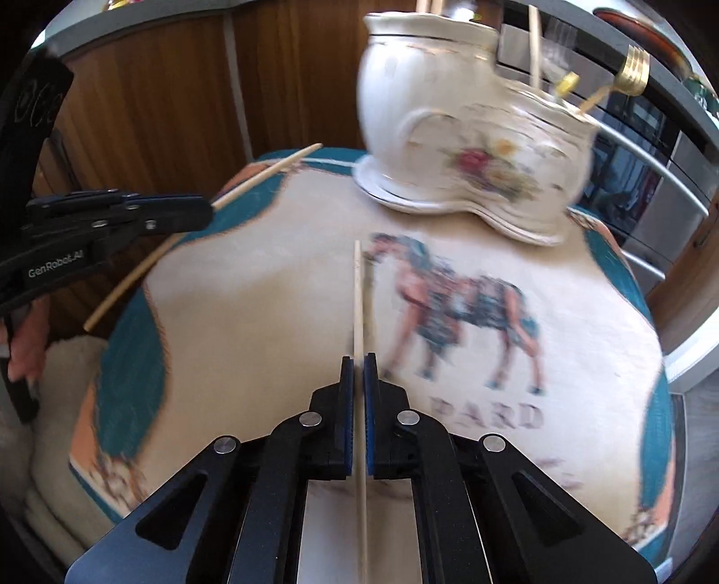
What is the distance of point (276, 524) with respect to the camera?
0.041 metres

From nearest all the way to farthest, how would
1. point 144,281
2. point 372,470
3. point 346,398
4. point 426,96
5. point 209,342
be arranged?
point 372,470 → point 346,398 → point 426,96 → point 209,342 → point 144,281

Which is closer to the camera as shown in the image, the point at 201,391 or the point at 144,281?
the point at 201,391

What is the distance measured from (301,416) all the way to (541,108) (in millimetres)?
192

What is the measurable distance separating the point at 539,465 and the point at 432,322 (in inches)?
4.00

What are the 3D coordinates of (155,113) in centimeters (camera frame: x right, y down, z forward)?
(-31.4, -28.1, 26.5)

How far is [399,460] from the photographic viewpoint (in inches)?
2.59

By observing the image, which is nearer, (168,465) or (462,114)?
(168,465)

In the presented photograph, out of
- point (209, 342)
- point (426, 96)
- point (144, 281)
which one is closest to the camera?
point (426, 96)

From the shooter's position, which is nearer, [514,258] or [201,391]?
[201,391]

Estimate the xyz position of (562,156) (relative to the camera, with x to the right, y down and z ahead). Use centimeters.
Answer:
(12.2, -8.4, 11.7)

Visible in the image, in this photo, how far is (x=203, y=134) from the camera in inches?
15.07

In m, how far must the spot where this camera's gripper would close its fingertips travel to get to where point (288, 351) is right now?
0.041

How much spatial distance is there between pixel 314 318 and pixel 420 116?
5.15 inches

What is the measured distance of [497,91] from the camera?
11.7 cm

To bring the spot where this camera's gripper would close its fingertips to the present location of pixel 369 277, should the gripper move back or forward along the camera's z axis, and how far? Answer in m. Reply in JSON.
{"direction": "forward", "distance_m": 0.042}

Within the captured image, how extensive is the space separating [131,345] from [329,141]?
0.480m

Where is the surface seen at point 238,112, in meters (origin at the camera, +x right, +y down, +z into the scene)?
(-0.251, -0.384, 0.441)

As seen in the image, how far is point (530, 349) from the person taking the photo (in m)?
0.139

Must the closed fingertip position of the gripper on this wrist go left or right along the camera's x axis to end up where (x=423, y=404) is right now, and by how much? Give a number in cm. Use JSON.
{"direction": "right", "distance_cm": 3.0}

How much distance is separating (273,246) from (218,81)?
451 mm

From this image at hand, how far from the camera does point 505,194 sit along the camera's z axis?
0.160 metres

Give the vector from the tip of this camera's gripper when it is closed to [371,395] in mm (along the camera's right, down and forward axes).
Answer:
(3, -3, -39)

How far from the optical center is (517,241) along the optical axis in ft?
0.632

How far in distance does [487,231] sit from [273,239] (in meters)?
0.164

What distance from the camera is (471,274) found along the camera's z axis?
173 mm

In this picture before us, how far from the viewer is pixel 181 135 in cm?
33.8
